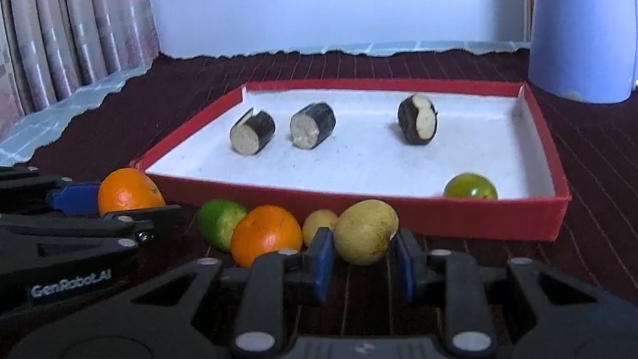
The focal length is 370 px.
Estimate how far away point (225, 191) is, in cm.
23.4
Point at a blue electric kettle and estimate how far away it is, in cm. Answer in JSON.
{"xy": [589, 42], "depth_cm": 35.6}
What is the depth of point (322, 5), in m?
0.935
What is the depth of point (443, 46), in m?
0.639
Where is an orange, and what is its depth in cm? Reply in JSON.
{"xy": [267, 228], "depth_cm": 19.6}
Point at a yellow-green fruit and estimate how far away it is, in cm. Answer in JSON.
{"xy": [364, 232], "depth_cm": 13.5}
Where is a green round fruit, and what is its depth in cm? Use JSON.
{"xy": [465, 185], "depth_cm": 21.1}
